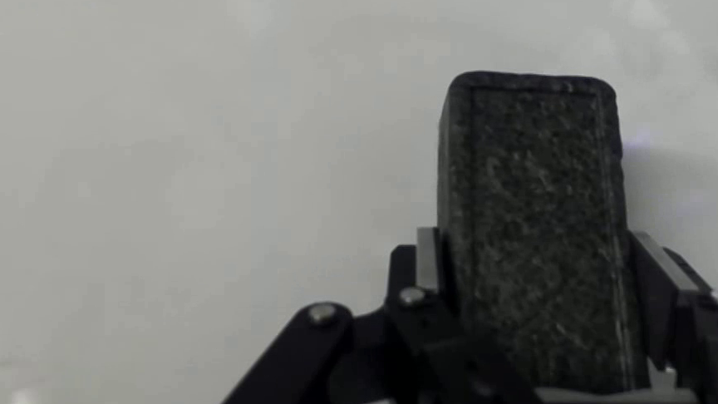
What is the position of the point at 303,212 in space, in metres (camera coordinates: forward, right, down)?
(0.180, -0.016, 0.003)

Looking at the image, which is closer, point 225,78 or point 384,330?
point 384,330

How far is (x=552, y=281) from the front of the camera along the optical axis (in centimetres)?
14.1

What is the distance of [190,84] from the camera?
0.185 meters

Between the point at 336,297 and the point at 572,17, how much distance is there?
15.1 cm

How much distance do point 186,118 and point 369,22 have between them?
0.072 m

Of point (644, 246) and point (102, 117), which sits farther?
point (102, 117)

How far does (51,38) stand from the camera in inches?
7.10

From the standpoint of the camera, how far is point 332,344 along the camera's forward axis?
0.359ft

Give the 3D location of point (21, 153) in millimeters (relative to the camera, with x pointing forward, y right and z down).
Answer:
(167, -87, -13)

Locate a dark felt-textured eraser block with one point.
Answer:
[543,204]

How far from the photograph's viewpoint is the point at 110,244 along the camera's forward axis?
0.164 metres

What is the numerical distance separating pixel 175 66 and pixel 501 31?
0.117 meters

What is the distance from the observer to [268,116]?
187mm

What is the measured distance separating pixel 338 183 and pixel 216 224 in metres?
0.038

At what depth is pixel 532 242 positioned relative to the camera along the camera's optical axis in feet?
0.471

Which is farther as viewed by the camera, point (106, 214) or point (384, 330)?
point (106, 214)

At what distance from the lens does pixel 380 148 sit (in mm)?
194
